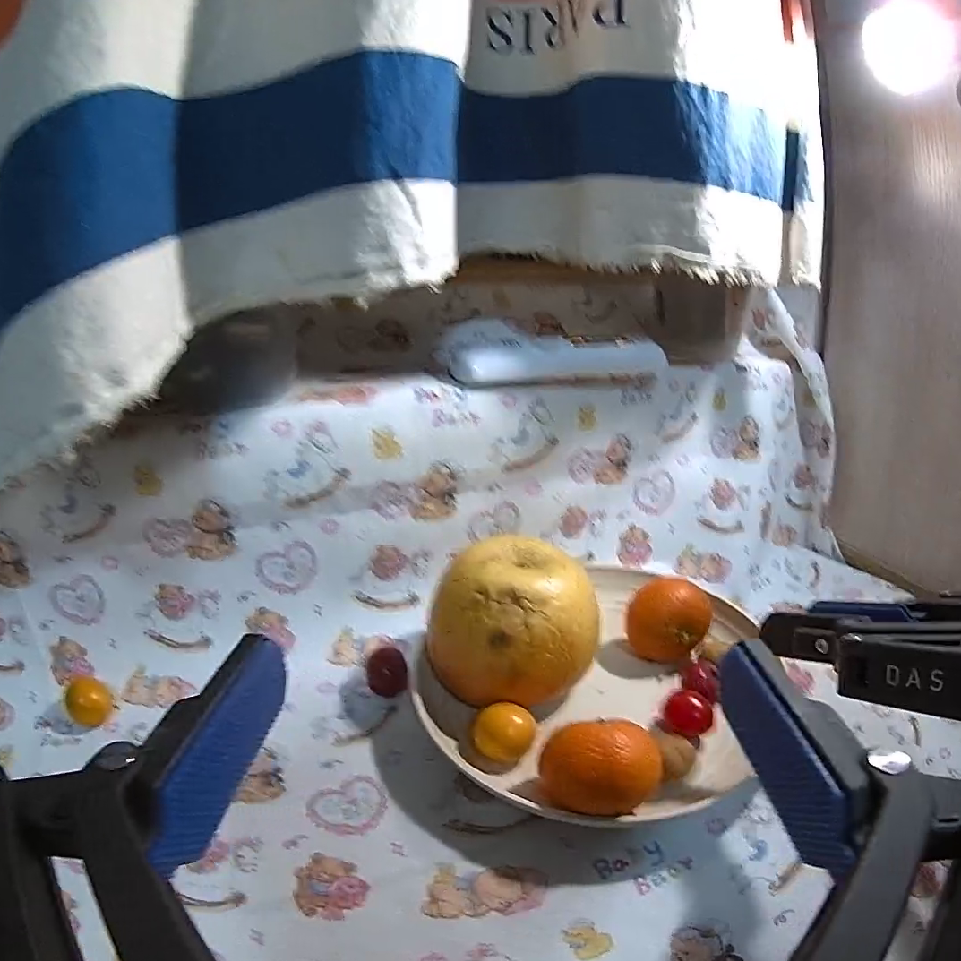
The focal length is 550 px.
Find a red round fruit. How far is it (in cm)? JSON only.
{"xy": [687, 709], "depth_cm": 23.5}
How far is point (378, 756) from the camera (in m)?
0.24
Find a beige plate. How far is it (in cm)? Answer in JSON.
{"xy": [622, 685], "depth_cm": 27.8}
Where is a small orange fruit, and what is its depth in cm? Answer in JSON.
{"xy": [597, 766], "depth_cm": 18.2}
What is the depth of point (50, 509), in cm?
21.9
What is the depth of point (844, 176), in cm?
36.1
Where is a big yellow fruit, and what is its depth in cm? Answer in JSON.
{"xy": [512, 632], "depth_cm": 23.5}
